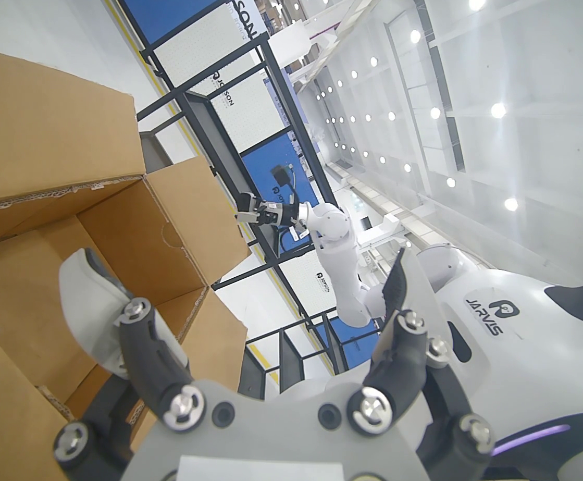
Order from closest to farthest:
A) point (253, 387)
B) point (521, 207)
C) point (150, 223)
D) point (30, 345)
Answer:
point (30, 345) < point (150, 223) < point (253, 387) < point (521, 207)

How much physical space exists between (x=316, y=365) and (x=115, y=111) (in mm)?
3939

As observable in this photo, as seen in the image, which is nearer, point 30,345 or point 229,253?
point 30,345

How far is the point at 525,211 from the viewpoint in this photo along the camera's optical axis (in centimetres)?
457.4

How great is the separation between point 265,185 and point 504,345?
3017 mm

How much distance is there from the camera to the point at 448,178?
563.4 cm

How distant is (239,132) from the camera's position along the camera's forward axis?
2889mm

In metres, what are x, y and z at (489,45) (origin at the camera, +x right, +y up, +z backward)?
(3.094, 3.037, -3.713)

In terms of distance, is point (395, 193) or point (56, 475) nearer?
point (56, 475)

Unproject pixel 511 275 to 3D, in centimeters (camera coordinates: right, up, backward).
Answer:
(36.6, -5.8, -41.5)

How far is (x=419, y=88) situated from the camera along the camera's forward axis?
5.06 metres

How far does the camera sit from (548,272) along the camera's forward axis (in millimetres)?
4622

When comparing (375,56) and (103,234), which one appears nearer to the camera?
(103,234)

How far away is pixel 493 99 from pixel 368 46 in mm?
2892

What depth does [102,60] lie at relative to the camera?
5.652 ft

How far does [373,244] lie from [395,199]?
1.61 metres

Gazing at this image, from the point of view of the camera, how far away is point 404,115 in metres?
5.63

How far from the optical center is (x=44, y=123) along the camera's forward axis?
209mm

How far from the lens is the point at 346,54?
6.05 m

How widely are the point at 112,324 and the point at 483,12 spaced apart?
18.717 ft

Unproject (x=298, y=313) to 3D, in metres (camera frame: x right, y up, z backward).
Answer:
(0.110, -1.113, -3.801)

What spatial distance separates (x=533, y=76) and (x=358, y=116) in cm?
389.6

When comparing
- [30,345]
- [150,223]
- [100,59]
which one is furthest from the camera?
[100,59]
